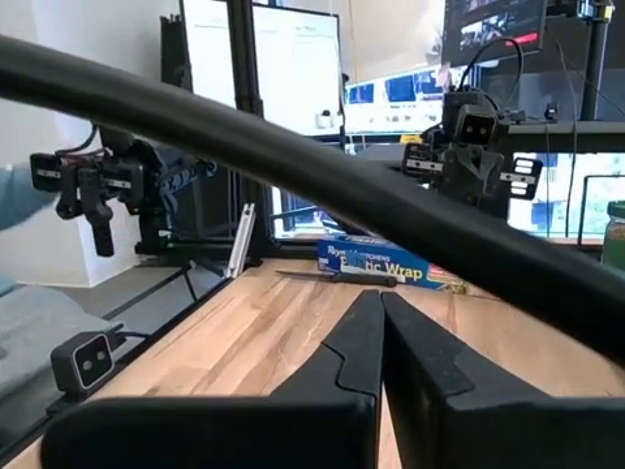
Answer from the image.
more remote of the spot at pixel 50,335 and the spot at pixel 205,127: The spot at pixel 50,335
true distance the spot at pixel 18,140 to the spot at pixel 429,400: 304.0 cm
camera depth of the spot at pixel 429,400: 6.3 cm
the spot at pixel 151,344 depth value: 52.9 cm
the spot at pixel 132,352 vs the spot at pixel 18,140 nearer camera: The spot at pixel 132,352
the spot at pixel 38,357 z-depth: 48.7 cm
